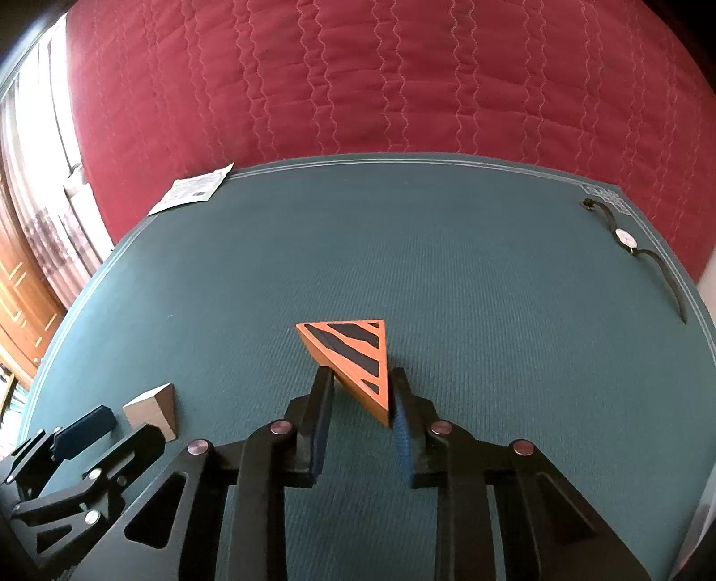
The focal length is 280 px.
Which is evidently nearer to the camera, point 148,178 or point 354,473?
point 354,473

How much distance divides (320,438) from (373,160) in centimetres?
33.8

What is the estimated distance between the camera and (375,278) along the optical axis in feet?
0.60

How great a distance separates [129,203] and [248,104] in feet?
1.38

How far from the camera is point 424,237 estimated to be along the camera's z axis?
206mm

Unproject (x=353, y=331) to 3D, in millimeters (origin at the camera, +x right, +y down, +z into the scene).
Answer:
(-2, 12, 122)

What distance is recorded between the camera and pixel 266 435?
0.07 metres

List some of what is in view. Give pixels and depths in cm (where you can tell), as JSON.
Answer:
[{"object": "wristwatch", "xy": [627, 237]}, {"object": "block", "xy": [152, 409], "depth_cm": 11.5}]

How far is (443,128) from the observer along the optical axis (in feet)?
1.02

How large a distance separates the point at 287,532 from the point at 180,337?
146mm

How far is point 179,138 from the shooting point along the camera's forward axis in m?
0.36

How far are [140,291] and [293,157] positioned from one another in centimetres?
29.4

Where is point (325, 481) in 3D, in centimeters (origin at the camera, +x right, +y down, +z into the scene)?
(-1.4, 7.7, 10.2)

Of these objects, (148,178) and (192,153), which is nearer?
(192,153)

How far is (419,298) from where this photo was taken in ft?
0.55

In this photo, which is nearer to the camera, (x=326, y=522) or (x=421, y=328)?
(x=326, y=522)

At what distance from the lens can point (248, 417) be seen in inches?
4.99

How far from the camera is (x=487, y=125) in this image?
0.955ft
